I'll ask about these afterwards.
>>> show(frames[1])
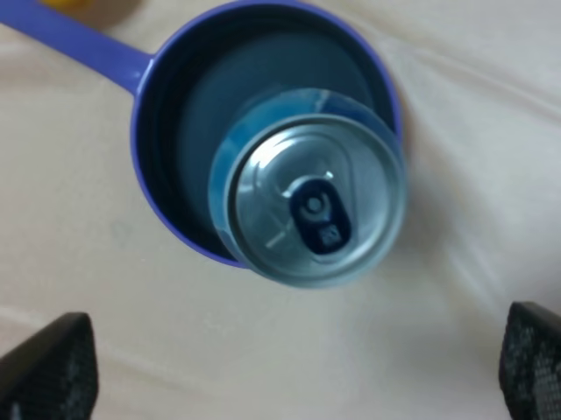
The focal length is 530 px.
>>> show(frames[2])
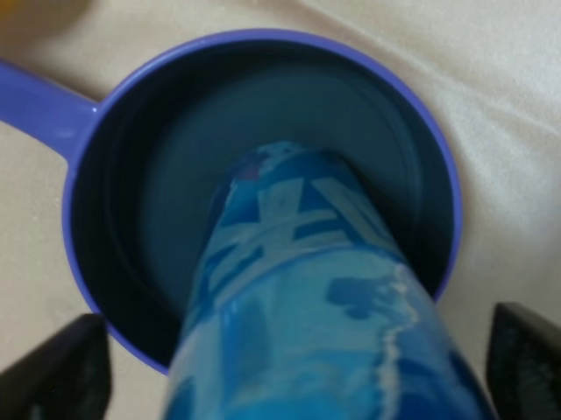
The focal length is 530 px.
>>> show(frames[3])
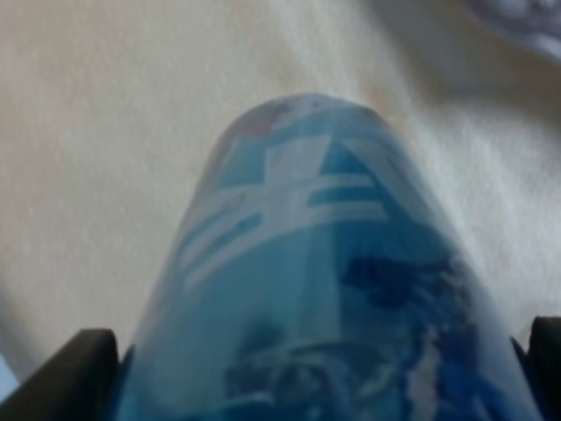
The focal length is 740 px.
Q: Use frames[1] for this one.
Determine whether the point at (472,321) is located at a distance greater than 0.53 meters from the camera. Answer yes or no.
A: No
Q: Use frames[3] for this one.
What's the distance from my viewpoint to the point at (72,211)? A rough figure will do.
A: 0.23 meters
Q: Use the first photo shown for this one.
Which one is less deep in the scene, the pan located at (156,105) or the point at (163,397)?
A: The pan located at (156,105)
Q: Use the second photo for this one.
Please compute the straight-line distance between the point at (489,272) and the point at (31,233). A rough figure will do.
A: 0.21 meters
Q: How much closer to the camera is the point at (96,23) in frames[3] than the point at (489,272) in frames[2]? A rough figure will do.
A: 0.04 meters
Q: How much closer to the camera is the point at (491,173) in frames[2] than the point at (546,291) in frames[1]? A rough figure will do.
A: 0.13 meters
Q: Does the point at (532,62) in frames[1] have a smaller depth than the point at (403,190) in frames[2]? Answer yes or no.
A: No
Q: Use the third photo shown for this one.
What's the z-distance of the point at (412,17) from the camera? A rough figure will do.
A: 0.21 meters
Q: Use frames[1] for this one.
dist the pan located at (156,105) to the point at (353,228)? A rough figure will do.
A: 0.17 meters
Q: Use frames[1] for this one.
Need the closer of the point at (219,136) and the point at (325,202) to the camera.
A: The point at (325,202)
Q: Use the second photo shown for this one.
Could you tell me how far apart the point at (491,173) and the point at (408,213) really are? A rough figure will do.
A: 0.04 meters
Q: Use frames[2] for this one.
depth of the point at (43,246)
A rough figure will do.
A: 0.24 meters
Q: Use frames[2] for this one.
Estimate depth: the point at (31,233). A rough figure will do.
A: 0.23 meters
